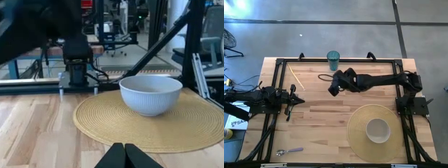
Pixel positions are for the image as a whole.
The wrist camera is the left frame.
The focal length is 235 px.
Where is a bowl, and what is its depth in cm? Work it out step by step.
Location: (151, 94)
Edge pixels: (121, 95), (179, 95)
Span in the image = 179 − 121 = 58 px
Actual span ≈ 13.3 cm
Depth = focal length × actual span ÷ span in the image = 235 × 13.3 ÷ 58 = 53.9 cm
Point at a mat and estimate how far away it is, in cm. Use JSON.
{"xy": [198, 129], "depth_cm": 51.3}
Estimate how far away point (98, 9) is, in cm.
202.2
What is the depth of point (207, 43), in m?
2.252
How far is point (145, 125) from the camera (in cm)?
53.2
